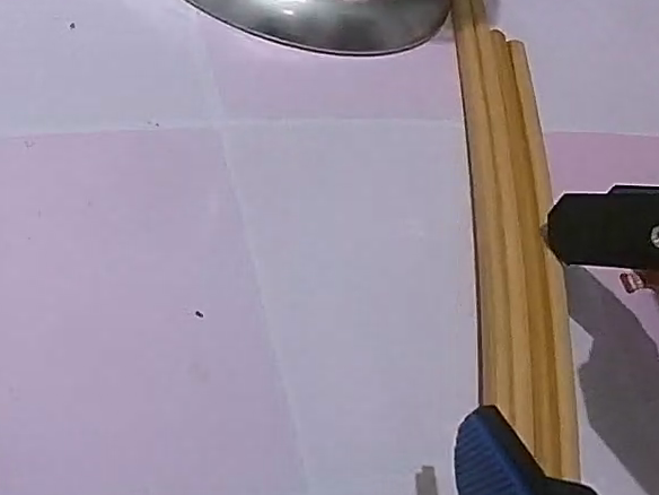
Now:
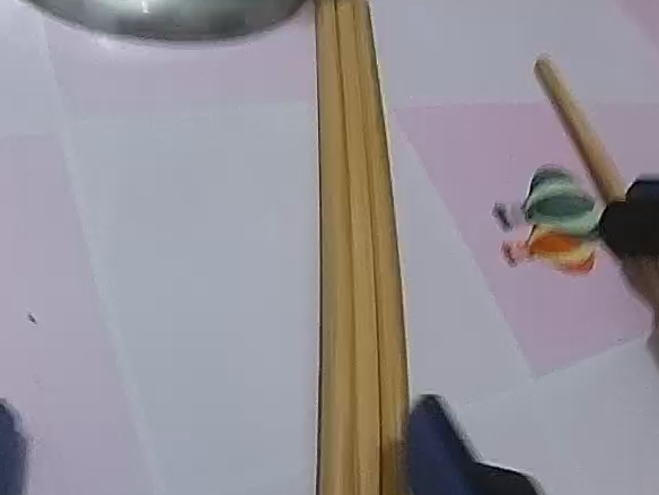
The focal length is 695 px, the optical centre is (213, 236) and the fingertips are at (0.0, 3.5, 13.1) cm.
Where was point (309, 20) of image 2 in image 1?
[449, 39]
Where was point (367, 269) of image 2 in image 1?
[521, 287]
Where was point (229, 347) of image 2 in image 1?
[383, 351]
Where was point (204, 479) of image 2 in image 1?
[358, 477]
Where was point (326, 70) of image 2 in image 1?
[471, 89]
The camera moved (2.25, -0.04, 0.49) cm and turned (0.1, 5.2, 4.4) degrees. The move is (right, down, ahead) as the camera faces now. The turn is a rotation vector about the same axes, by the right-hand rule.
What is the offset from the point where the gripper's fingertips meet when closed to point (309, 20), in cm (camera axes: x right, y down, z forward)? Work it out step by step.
In image 1: (449, 39)
Lens distortion: too large to triangulate
Depth ≈ 22.9 cm
Right of the camera ≈ 3.3 cm
Down from the camera ≈ -7.4 cm
Offset = (right, down, depth) − fingertips = (3.3, -7.4, 22.9) − (0.0, 3.5, 13.1) = (3.3, -10.9, 9.8) cm
Is that point where the fingertips would close? no
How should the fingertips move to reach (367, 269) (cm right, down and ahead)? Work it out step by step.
In image 1: (521, 287)
Lens distortion: too large to triangulate
Depth ≈ 16.5 cm
Right of the camera = (x − centre x) × depth / focal length = (367 − 213) × 16.5 / 695 = 3.7 cm
Down from the camera = (y − centre y) × depth / focal length = (269 − 236) × 16.5 / 695 = 0.8 cm
Offset = (right, down, depth) − fingertips = (3.7, 0.8, 16.5) − (0.0, 3.5, 13.1) = (3.7, -2.7, 3.4) cm
Is that point where the fingertips would close? no
